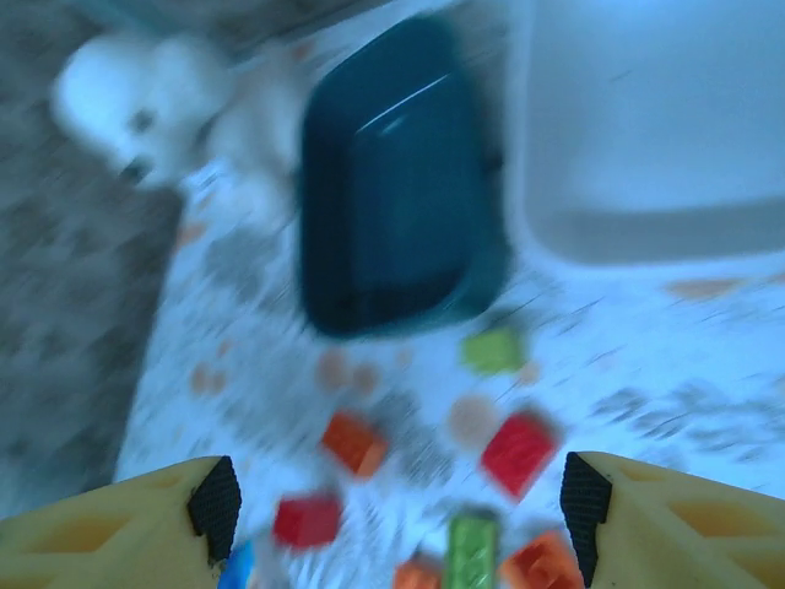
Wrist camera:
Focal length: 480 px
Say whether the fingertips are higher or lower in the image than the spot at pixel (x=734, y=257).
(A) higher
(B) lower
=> B
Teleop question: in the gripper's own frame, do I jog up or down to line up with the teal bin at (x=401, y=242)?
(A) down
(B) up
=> A
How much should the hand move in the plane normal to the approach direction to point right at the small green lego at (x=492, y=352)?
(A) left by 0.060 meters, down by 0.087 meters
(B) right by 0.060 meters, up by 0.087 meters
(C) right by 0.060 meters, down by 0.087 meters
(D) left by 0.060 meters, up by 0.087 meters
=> C
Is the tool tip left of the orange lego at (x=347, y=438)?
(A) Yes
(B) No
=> B
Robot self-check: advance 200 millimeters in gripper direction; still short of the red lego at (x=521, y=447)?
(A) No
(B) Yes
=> A
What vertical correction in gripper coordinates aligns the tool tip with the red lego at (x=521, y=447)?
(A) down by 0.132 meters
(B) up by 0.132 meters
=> A
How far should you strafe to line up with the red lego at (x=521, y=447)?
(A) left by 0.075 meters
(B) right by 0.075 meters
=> B
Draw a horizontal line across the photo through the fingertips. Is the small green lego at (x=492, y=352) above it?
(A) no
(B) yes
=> B
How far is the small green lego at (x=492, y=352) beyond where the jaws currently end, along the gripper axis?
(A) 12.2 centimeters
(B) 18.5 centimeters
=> B
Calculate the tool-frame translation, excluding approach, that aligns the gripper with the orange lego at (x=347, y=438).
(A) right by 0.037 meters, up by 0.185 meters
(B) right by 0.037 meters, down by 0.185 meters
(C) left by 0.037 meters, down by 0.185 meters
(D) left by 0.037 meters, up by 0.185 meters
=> C
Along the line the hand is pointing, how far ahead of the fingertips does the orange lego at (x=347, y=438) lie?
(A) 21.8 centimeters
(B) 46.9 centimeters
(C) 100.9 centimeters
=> A
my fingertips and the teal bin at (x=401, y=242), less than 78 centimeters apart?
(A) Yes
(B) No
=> A
